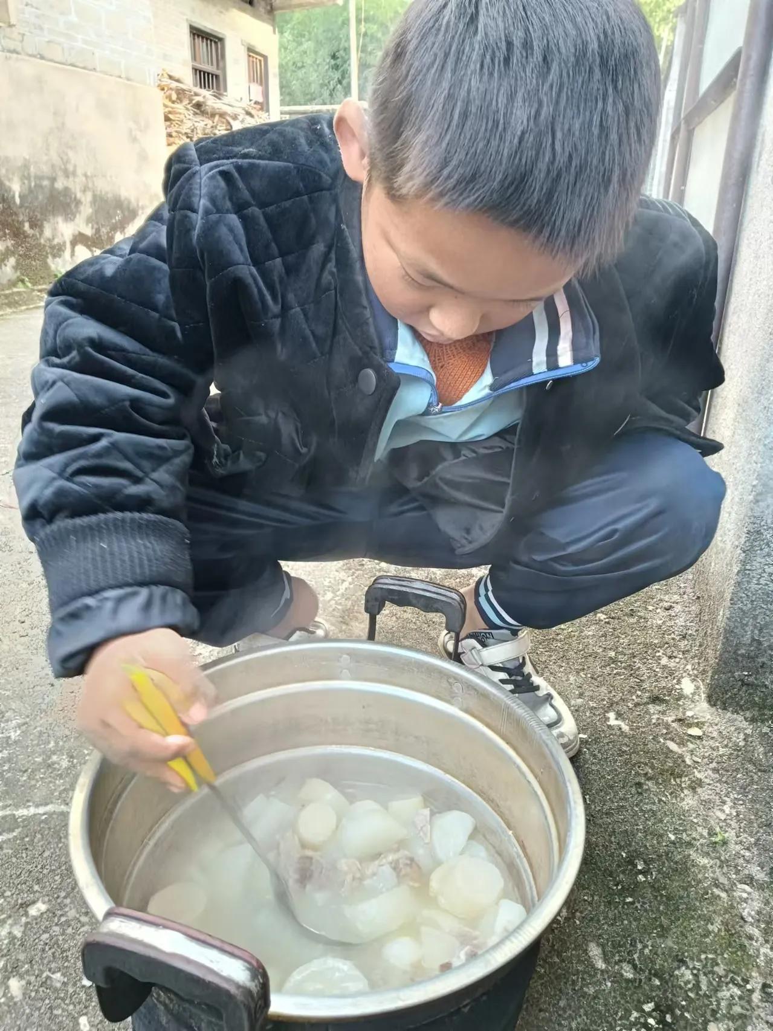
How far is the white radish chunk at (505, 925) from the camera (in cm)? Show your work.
Endpoints: (483, 946), (524, 908)
Real size ≈ 6.4 cm
Size in pixels = √((524 - 483)² + (946 - 908)²) = 56 px
Focal length ≈ 770 px
Depth = focal length · real size / size in pixels = 770 · 6.4 / 56 = 88.0 cm
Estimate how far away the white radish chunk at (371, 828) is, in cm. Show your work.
Endpoints: (337, 831), (406, 831)
Real size ≈ 9.4 cm
Size in pixels = 406 - 337 = 69 px
Depth = focal length · real size / size in pixels = 770 · 9.4 / 69 = 104.9 cm
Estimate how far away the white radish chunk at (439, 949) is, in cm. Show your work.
Endpoints: (435, 929), (435, 973)
Real size ≈ 5.2 cm
Size in pixels = 973 - 929 = 44 px
Depth = focal length · real size / size in pixels = 770 · 5.2 / 44 = 91.0 cm
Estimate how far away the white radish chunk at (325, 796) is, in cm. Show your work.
Endpoints: (299, 791), (349, 803)
Real size ≈ 7.4 cm
Size in pixels = √((349 - 299)² + (803 - 791)²) = 51 px
Depth = focal length · real size / size in pixels = 770 · 7.4 / 51 = 111.7 cm
